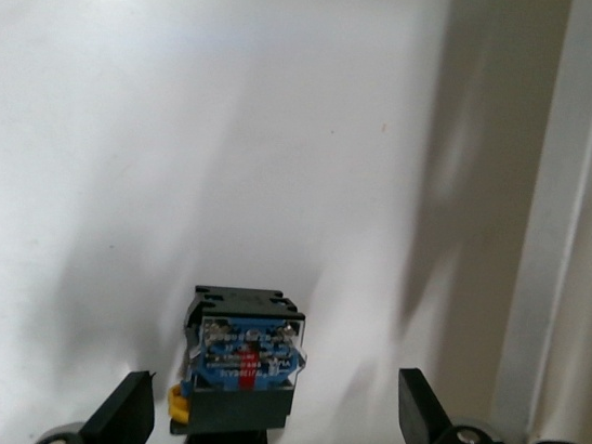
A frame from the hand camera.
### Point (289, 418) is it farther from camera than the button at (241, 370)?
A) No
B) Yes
B

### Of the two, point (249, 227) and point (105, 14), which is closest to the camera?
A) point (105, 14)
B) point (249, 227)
A

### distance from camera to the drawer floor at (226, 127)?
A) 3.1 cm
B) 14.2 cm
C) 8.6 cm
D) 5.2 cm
B

